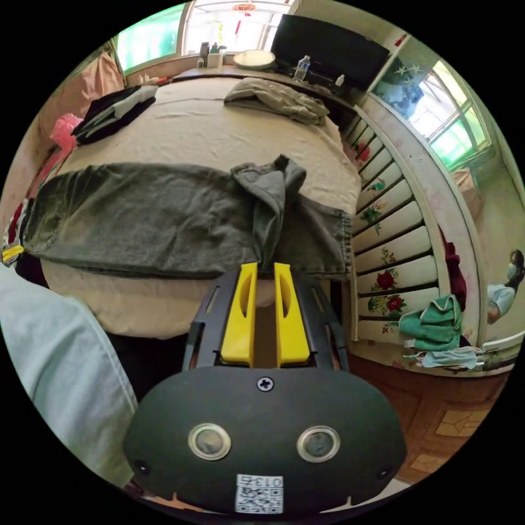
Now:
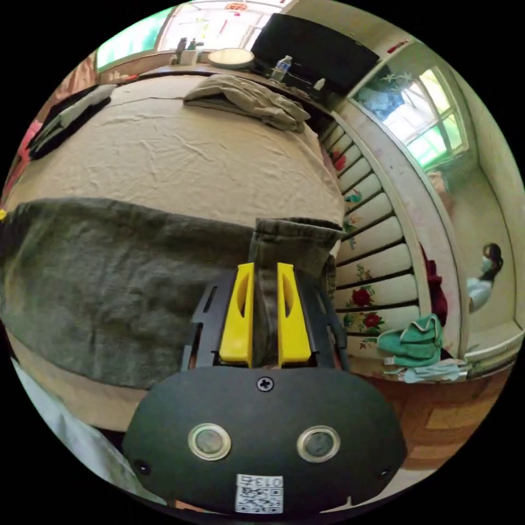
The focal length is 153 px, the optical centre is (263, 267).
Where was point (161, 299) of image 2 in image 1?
[220, 222]
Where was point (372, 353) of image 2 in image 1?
[393, 337]
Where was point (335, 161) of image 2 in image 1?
[361, 153]
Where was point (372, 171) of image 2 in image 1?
[393, 160]
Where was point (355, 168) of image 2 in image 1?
[378, 158]
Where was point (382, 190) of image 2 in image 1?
[402, 177]
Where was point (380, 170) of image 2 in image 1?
[400, 159]
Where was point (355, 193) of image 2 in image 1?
[379, 182]
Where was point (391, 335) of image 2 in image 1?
[412, 316]
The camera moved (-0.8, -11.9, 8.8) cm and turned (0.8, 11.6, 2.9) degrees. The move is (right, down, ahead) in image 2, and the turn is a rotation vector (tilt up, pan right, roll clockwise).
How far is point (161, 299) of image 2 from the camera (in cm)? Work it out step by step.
Same point in image 1: (220, 222)
Lens distortion: too large to triangulate
Estimated depth ≈ 17.3 cm
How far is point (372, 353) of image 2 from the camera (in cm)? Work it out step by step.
Same point in image 1: (393, 337)
Lens distortion: too large to triangulate
Estimated depth ≈ 64.5 cm
